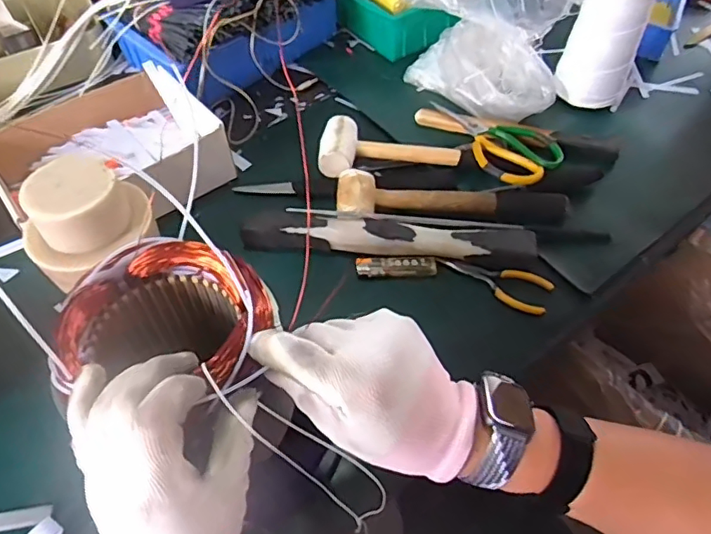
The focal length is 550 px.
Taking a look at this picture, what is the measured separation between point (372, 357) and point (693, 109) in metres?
0.72

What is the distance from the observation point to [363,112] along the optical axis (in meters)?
0.77

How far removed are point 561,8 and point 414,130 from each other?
12.50 inches

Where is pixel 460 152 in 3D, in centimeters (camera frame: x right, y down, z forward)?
(13.0, -14.3, 68.1)

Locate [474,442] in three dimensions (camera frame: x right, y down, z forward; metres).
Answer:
(0.074, 0.108, 0.339)

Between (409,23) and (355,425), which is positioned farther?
(409,23)

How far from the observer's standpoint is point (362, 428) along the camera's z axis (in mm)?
315

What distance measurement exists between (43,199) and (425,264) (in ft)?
1.20

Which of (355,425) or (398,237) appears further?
(398,237)

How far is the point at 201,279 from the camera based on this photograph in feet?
1.36

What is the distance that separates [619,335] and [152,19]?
1.11 metres

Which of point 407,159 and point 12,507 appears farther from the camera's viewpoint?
point 407,159

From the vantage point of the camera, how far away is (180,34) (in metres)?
0.72

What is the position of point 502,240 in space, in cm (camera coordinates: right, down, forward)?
(15.7, -2.8, 58.6)

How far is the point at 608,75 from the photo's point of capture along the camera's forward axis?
74.6 centimetres

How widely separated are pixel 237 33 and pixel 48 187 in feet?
1.23

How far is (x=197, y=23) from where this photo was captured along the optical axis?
2.356ft

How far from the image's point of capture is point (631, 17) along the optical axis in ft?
2.26

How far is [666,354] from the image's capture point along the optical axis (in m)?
1.16

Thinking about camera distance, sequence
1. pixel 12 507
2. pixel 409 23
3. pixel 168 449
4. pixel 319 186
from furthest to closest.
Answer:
pixel 409 23 > pixel 319 186 > pixel 12 507 > pixel 168 449

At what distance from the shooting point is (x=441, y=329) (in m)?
0.59

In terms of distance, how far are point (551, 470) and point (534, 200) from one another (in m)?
0.37

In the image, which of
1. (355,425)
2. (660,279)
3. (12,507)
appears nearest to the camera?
(355,425)
